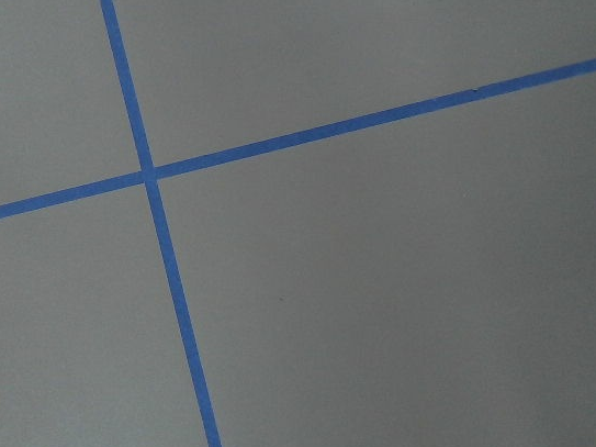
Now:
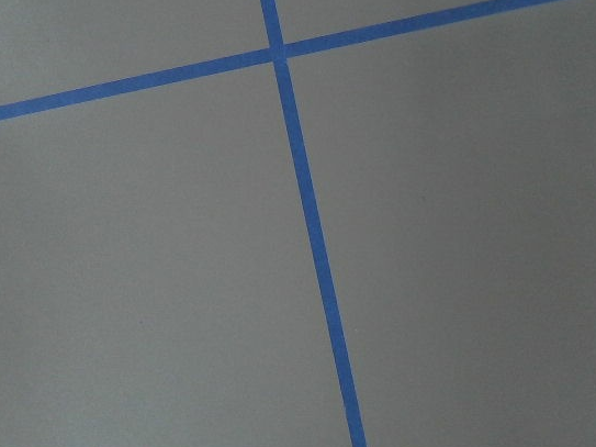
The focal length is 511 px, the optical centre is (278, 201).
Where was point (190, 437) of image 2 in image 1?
out of view
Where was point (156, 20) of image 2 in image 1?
[41, 149]
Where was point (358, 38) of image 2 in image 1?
[217, 160]
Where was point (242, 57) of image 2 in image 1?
[117, 179]
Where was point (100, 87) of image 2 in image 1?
out of view
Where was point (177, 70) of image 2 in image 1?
[60, 192]
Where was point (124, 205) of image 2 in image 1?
[18, 312]
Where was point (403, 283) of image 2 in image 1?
[265, 372]
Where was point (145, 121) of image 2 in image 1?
[34, 237]
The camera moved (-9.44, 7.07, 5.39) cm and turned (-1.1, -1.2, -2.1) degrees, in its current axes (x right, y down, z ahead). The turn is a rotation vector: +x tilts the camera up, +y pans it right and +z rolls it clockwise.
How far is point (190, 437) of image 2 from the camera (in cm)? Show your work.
Same point in image 1: out of view, so can't triangulate
Depth ≈ 36.6 cm
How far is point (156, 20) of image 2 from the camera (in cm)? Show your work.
Same point in image 1: (41, 149)
Lens distortion: small
Corrected for the turn = (41, 149) rotated by (1.1, 1.2, 2.1) degrees = (56, 131)
Parallax in y = 131 - 20 = 111 px
Pixels from centre = 131 - 201 = -70 px
Depth = (focal length * move down - pixels from centre * move ahead) / parallax = (511 * 7.07 - (-70) * 5.39) / 111 = (3612.77 - (-377.3)) / 111 = 3990.07 / 111 = 35.9 cm
